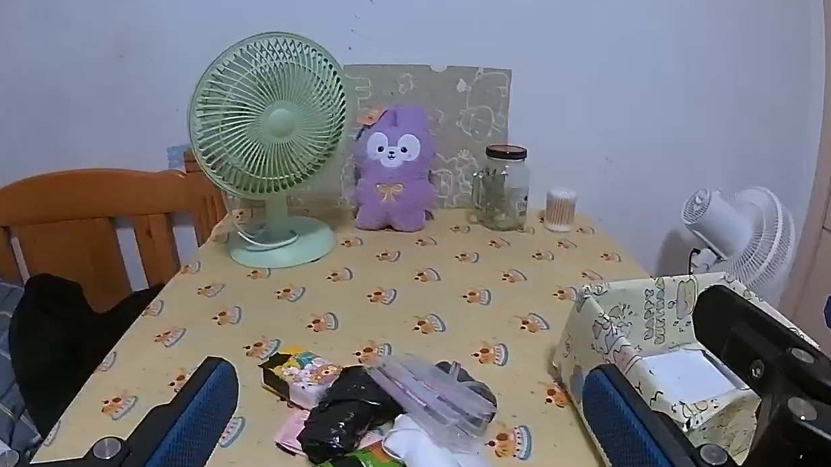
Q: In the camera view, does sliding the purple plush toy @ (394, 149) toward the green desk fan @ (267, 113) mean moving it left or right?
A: left
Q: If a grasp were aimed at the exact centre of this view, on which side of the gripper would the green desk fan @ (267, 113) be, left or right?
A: left
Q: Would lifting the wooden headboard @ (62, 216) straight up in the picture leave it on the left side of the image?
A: yes
